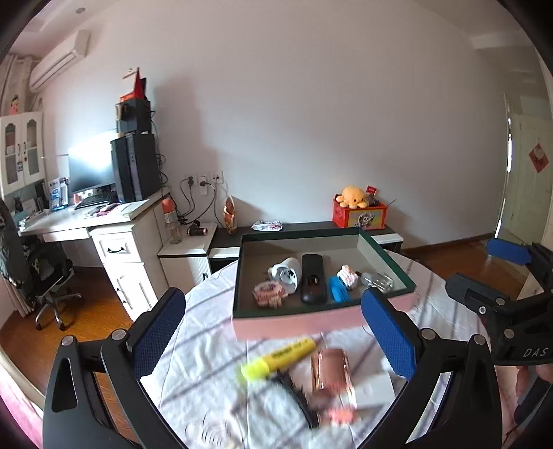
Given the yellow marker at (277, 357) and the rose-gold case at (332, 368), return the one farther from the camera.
I'd go with the yellow marker.
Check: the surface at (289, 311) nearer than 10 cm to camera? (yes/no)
no
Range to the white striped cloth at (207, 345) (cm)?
Around 25.9 cm.
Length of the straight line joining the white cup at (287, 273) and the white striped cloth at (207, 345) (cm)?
About 18.2 cm, straight-line.
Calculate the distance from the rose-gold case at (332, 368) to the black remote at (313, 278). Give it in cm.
About 19.6 cm apart.
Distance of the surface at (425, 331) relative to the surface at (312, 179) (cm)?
137.9 cm or so.
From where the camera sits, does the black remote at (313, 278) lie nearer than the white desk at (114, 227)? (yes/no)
yes
